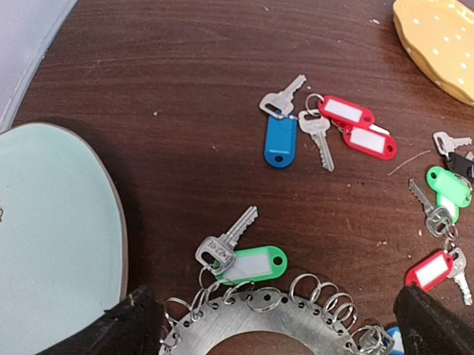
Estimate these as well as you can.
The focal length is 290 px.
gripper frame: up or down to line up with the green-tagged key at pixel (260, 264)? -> It's down.
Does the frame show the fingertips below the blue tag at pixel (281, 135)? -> Yes.
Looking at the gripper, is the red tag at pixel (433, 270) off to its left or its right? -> right
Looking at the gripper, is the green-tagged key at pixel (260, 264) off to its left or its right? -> left
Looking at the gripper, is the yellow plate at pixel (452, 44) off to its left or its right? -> right
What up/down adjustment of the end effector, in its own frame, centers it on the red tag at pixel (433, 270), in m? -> It's 0.074 meters down.
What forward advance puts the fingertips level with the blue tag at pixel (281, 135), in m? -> Approximately 0.143 meters.
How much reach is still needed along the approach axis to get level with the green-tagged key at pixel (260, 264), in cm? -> The green-tagged key at pixel (260, 264): 7.1 centimeters.
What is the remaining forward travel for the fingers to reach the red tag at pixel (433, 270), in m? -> About 0.076 meters.
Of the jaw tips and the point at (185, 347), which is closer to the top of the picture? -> The jaw tips are closer to the top edge than the point at (185, 347).
